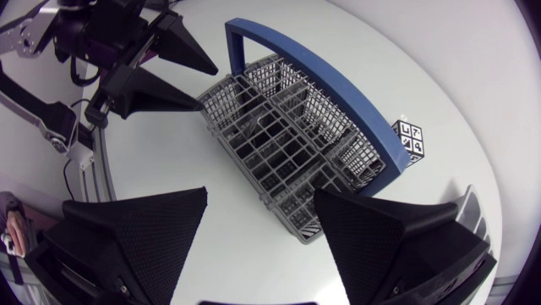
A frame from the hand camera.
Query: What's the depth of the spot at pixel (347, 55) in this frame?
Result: 432 mm
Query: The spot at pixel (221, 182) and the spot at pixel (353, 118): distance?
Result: 250 mm
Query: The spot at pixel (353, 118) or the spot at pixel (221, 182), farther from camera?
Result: The spot at pixel (221, 182)
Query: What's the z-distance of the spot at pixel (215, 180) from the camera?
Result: 313 mm
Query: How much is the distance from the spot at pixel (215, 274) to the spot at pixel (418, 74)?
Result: 693 mm
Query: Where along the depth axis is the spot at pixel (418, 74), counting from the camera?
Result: 405 mm
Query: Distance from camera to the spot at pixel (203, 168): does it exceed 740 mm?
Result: No
